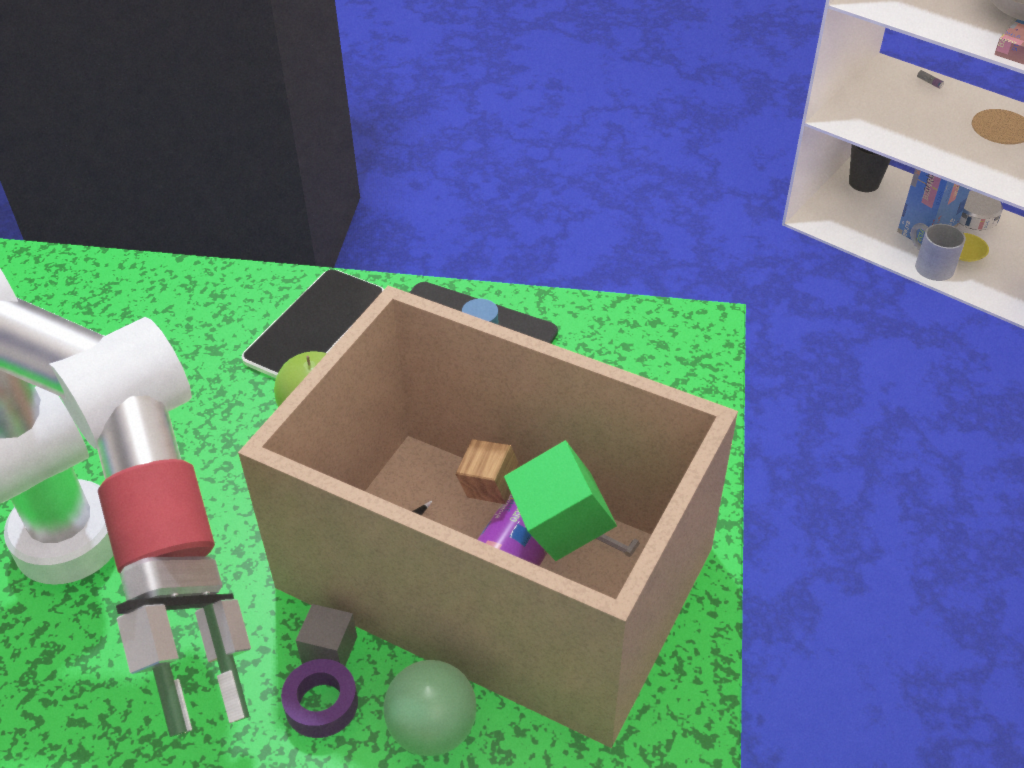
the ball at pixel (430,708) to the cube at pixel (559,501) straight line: 0.174 m
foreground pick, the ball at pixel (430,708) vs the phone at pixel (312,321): The ball
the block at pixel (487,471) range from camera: 0.935 m
